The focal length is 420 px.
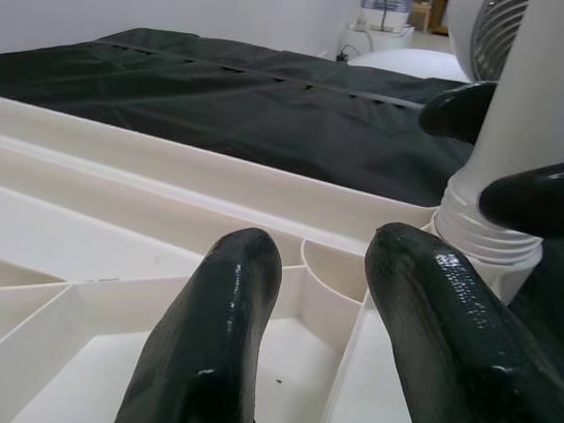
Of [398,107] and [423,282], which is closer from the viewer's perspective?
[423,282]

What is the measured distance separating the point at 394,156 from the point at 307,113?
12.0 cm

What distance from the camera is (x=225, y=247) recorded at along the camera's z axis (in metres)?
0.083

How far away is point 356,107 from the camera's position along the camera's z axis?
46.2 centimetres

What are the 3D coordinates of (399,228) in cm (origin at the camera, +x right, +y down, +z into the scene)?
(2.5, 0.4, 8.7)

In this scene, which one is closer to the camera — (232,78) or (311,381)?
(311,381)

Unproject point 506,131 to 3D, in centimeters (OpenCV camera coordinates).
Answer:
(9.4, -3.3, 17.2)

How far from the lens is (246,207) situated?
20.7 cm

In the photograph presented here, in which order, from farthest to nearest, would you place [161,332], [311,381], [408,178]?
[408,178] → [311,381] → [161,332]

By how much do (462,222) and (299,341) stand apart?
3.64 inches

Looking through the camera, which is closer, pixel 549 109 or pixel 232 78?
pixel 549 109

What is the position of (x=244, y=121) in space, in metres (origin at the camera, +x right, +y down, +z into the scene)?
(-0.037, -0.088, 0.416)

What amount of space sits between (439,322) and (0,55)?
57.3 cm

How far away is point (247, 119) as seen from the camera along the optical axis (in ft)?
1.381

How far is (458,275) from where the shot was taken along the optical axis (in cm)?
6.9

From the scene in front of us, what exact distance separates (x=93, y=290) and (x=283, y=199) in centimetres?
9.3

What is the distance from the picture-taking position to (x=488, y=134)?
181 millimetres

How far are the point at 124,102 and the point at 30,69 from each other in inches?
5.71

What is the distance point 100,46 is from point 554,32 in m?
0.602

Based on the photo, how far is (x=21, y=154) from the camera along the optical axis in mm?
233

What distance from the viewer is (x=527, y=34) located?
15.7 centimetres

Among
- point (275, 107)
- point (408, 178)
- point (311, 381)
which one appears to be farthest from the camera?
point (275, 107)

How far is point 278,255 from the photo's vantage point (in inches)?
3.96
